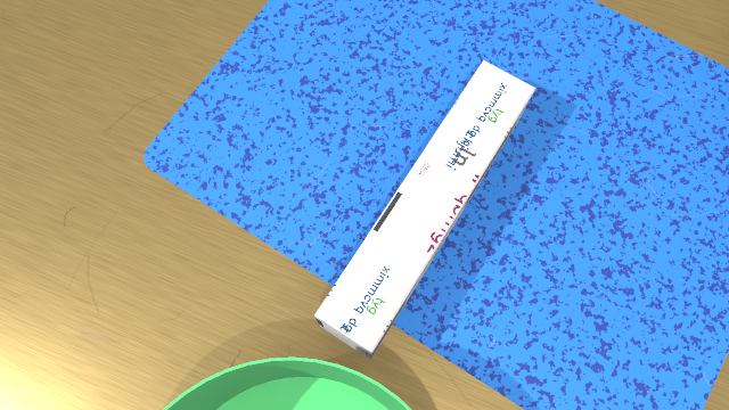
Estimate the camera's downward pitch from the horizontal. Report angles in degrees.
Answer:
About 71 degrees
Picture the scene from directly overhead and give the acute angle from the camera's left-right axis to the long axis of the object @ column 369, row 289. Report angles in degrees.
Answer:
About 57 degrees
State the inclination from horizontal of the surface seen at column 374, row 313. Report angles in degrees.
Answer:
About 0 degrees
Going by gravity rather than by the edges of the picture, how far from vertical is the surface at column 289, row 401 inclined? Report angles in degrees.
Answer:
About 90 degrees
